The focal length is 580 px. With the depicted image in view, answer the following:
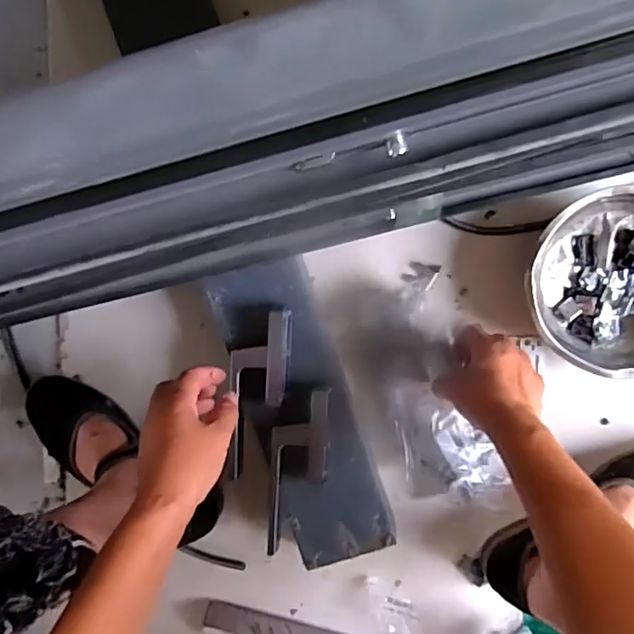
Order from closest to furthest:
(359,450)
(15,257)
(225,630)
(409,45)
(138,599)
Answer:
(409,45) → (15,257) → (138,599) → (359,450) → (225,630)

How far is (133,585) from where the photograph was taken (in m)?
0.359

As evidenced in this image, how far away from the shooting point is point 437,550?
2.134 feet

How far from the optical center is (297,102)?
0.216 meters

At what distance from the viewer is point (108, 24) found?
611 mm

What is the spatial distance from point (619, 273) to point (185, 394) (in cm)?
45.8

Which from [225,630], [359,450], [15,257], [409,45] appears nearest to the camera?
[409,45]

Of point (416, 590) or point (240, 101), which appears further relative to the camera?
point (416, 590)

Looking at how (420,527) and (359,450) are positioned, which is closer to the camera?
(359,450)

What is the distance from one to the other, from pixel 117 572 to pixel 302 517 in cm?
26.7

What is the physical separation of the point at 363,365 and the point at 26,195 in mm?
457

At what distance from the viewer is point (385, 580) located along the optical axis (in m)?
0.660

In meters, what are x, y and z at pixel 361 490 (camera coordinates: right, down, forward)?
(0.045, 0.177, 0.591)

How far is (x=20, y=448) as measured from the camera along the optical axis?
2.273ft

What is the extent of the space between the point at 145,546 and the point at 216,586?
1.261ft

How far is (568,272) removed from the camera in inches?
23.96

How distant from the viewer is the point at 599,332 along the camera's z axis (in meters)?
0.602

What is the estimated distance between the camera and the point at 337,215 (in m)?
0.553

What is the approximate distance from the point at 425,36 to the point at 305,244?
375 millimetres

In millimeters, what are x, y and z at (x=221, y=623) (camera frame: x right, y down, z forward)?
(-108, 346, 656)

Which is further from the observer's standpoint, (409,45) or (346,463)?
(346,463)

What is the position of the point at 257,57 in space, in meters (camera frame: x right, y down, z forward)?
(-0.022, -0.094, 0.210)

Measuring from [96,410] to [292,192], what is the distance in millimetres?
454
